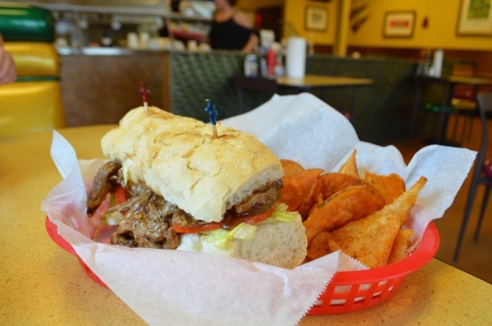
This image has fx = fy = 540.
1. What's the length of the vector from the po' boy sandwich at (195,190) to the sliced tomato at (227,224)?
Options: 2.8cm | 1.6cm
2.8cm
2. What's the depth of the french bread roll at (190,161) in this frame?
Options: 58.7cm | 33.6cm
33.6cm
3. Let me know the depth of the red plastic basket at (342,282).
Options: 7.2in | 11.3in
11.3in
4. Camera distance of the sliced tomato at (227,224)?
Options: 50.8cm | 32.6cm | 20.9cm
32.6cm
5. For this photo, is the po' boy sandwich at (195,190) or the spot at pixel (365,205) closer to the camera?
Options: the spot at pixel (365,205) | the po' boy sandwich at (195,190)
the po' boy sandwich at (195,190)
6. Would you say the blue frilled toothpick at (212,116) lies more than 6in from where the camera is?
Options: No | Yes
Yes
